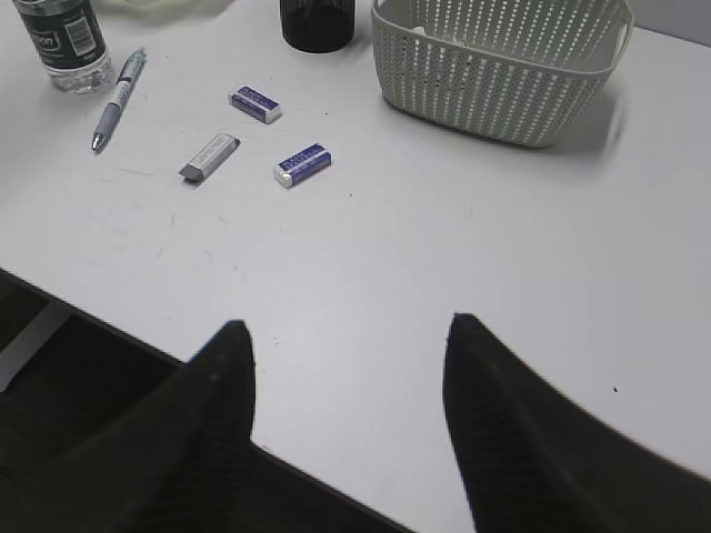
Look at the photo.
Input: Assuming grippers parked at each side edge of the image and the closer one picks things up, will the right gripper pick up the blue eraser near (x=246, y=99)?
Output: no
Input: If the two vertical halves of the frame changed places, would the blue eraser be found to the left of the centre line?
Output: no
